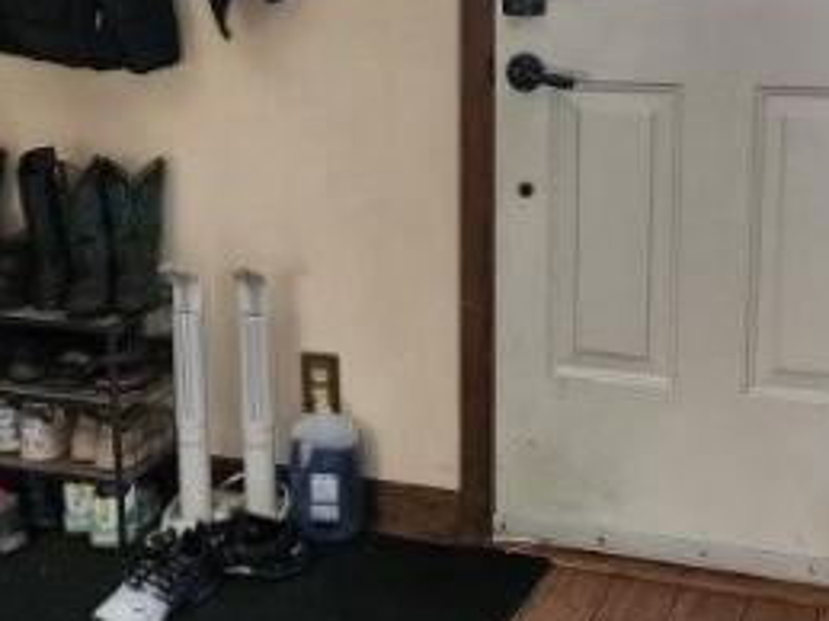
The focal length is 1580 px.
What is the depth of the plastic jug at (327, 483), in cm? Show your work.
Edge pixels: (327, 411), (327, 540)
Real size ≈ 24.6 cm
Apparent size = 540 - 411 = 129 px
Depth = focal length * real size / apparent size = 1580 * 24.6 / 129 = 301.3 cm
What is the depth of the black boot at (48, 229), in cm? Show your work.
Edge pixels: (40, 148), (51, 310)
Real size ≈ 30.9 cm
Apparent size = sqrt((51 - 40)^2 + (310 - 148)^2) = 162 px
Depth = focal length * real size / apparent size = 1580 * 30.9 / 162 = 301.4 cm
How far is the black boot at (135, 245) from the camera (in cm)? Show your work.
Edge pixels: (141, 164), (141, 312)
Real size ≈ 28.1 cm
Apparent size = 312 - 164 = 148 px
Depth = focal length * real size / apparent size = 1580 * 28.1 / 148 = 300.0 cm
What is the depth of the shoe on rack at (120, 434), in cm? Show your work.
Edge pixels: (68, 439), (173, 439)
Real size ≈ 20.2 cm
Apparent size = 173 - 68 = 105 px
Depth = focal length * real size / apparent size = 1580 * 20.2 / 105 = 304.0 cm
